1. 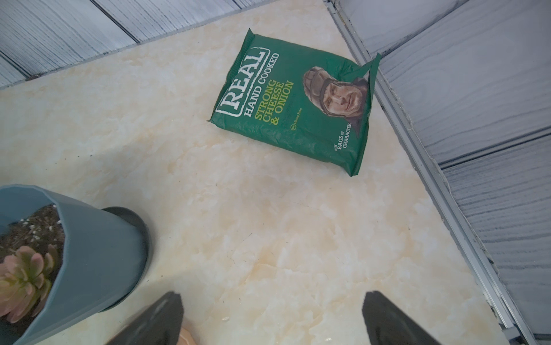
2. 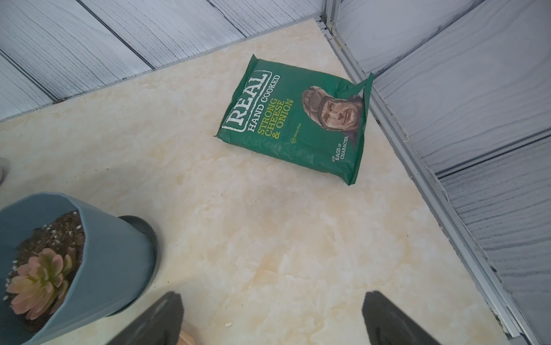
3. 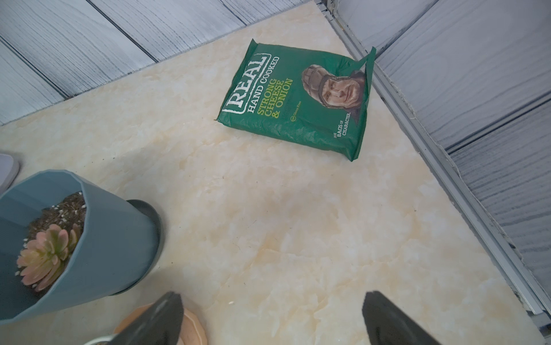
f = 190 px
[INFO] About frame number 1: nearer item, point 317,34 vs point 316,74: point 316,74
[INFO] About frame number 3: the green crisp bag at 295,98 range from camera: 0.316 m
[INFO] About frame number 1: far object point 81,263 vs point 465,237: point 465,237
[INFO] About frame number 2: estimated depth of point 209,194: 0.318 m
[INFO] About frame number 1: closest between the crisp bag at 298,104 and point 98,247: point 98,247
